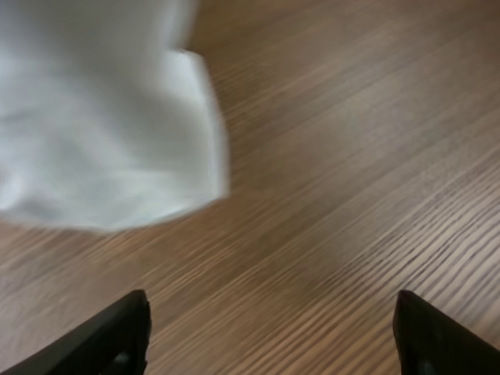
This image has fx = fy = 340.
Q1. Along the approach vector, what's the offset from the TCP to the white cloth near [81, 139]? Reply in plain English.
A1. To be level with the white cloth near [81, 139], the gripper must still advance 12.0 centimeters.

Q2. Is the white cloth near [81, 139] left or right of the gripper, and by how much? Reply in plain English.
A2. Lining my fingers up with the white cloth near [81, 139] takes a sideways move of 11.3 centimeters to the left.

